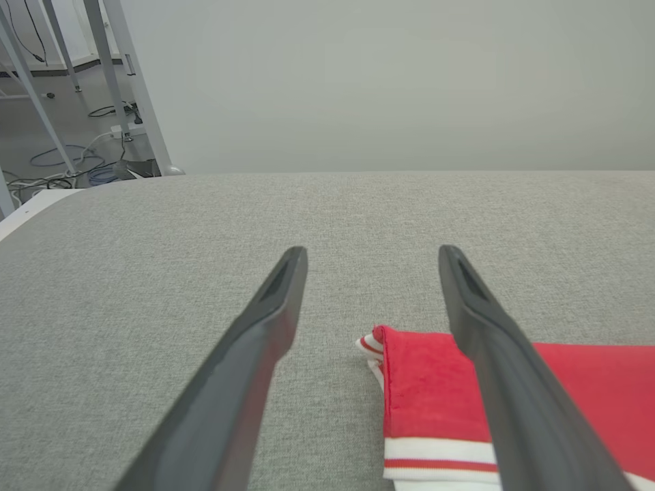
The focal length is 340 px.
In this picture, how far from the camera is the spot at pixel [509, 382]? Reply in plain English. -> Its depth is about 6.2cm.
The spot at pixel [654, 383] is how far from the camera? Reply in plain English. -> Somewhere near 17.6cm.
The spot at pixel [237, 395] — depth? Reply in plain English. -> 6.7cm.
